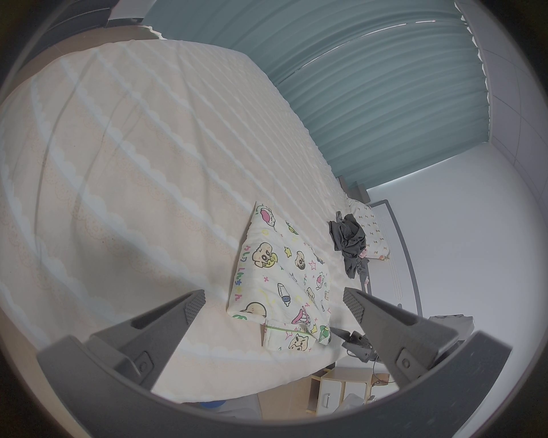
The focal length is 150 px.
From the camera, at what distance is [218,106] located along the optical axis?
0.301m

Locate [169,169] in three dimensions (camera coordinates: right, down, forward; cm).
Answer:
(-14.1, -6.8, 17.2)

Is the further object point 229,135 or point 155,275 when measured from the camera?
point 229,135

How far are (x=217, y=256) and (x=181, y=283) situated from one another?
61 millimetres

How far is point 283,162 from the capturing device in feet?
1.593

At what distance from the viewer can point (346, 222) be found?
0.765 m

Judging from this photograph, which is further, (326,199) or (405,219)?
(405,219)

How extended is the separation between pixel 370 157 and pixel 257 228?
184.1 centimetres

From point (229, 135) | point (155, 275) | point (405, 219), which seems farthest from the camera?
point (405, 219)

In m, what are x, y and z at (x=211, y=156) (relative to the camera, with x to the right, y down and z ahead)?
(-0.109, -0.112, 0.241)

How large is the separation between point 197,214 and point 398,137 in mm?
1979

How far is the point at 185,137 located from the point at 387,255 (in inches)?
65.36

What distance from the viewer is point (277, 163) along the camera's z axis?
44.4 cm

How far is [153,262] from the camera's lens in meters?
0.127

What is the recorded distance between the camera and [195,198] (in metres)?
0.194

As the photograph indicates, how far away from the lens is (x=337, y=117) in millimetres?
1188

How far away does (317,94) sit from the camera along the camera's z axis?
41.33 inches

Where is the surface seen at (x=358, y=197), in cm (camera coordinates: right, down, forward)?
(110.9, -28.1, 173.3)

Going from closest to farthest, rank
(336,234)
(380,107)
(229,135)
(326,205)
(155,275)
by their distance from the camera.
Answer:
(155,275) → (229,135) → (336,234) → (326,205) → (380,107)

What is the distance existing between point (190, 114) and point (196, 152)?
9.5cm

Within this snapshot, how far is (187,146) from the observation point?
205 millimetres

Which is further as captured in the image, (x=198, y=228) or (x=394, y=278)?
(x=394, y=278)

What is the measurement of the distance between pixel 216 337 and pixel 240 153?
33.7 cm
